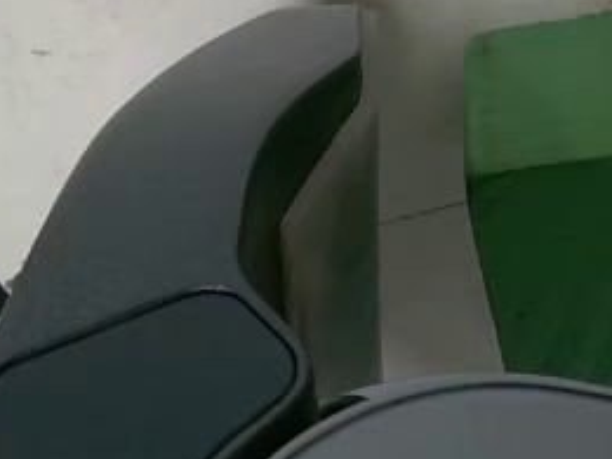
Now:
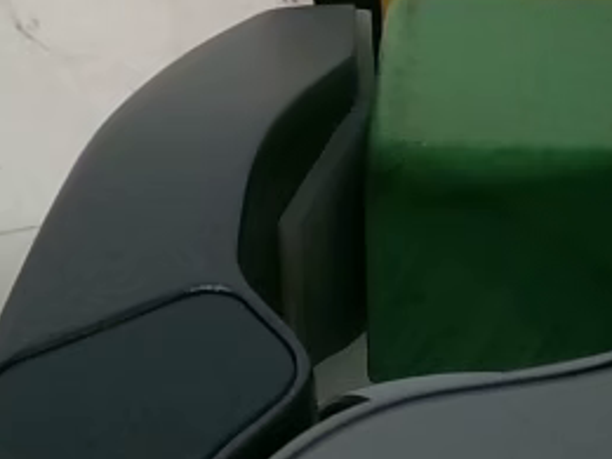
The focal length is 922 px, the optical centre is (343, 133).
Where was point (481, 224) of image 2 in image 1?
moved
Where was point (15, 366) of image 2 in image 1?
on the gripper
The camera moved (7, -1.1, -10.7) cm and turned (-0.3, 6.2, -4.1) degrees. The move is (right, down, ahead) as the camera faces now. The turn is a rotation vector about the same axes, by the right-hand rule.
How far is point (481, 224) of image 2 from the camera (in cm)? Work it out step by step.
In image 1: it moved, so can't triangulate
Depth ≈ 10.1 cm
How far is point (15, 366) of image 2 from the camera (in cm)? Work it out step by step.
In image 1: it moves with the camera, so can't triangulate
Depth ≈ 7.2 cm
